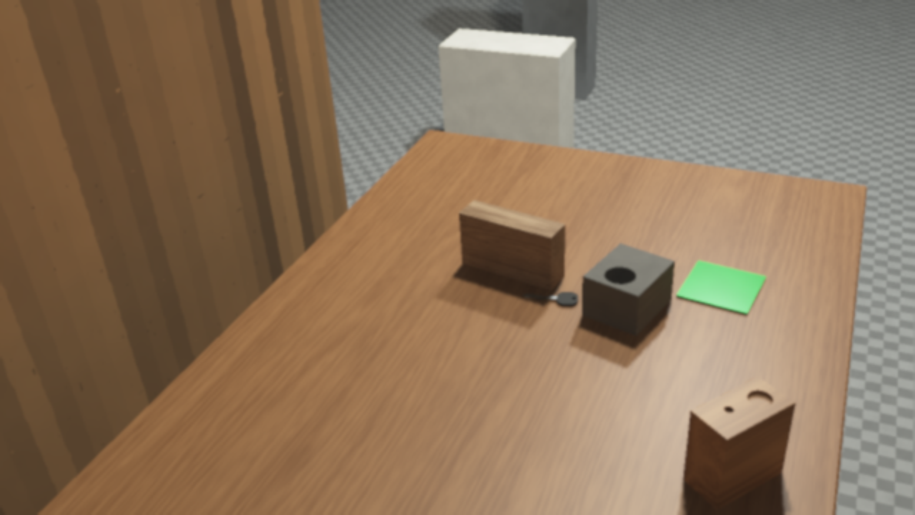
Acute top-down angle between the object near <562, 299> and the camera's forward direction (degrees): 76
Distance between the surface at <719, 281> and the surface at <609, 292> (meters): 0.14
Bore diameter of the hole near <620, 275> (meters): 0.03
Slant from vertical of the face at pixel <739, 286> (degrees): 90
